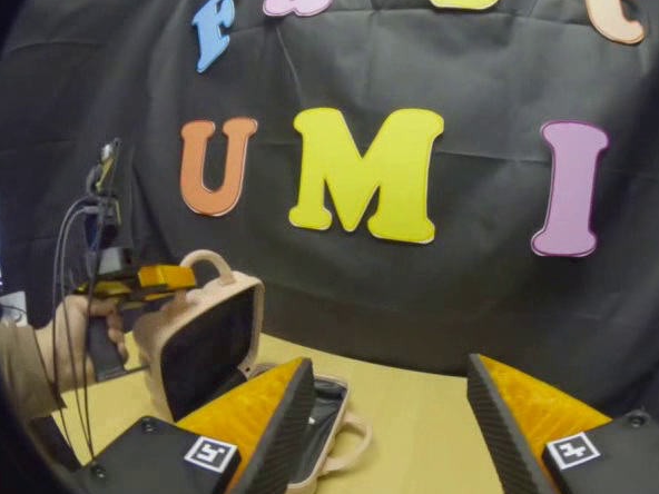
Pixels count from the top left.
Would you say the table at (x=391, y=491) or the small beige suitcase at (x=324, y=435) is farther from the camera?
Farther: the small beige suitcase
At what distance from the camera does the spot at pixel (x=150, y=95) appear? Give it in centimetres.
About 108.7 centimetres from the camera.
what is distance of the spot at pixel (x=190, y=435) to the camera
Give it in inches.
3.2 inches from the camera.
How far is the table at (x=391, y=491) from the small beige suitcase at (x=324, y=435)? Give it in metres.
~0.165 metres
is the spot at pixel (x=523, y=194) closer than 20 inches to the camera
No.
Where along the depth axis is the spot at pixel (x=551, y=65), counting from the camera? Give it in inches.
Roughly 22.6 inches from the viewpoint.
